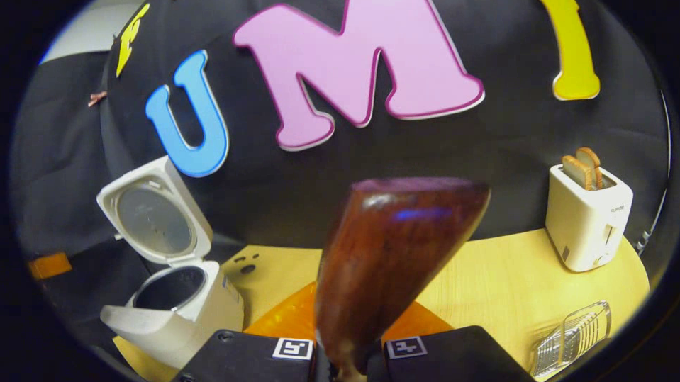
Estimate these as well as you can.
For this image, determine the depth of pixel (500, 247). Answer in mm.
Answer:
~393 millimeters
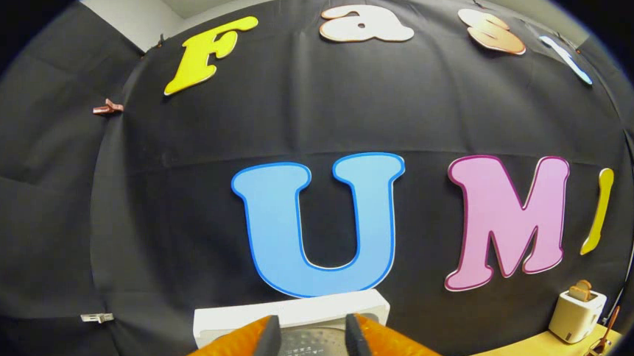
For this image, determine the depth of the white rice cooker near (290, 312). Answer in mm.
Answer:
~206 millimeters
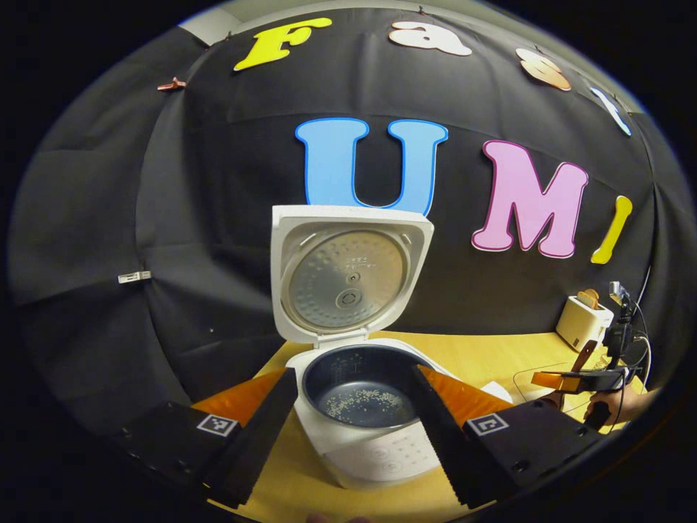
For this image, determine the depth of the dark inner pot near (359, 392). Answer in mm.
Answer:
~372 millimeters
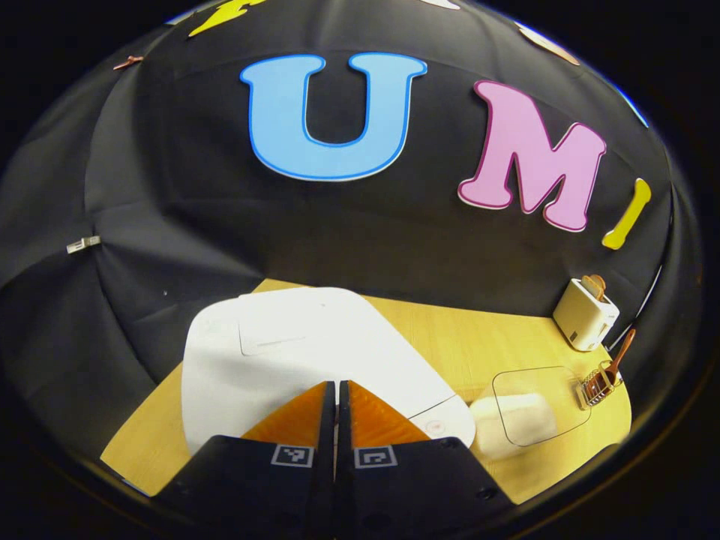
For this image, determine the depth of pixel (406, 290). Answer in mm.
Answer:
~589 millimeters
